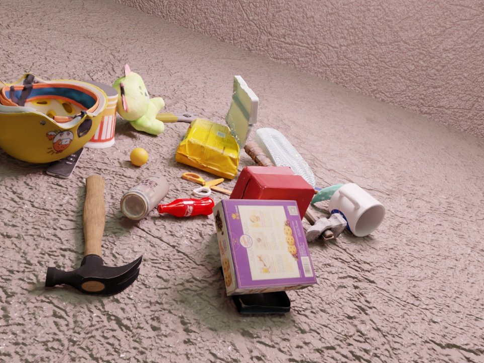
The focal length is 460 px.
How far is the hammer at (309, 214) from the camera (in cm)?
105.0
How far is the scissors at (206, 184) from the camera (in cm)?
103.8
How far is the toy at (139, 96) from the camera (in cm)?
117.1
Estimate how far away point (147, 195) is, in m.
0.830
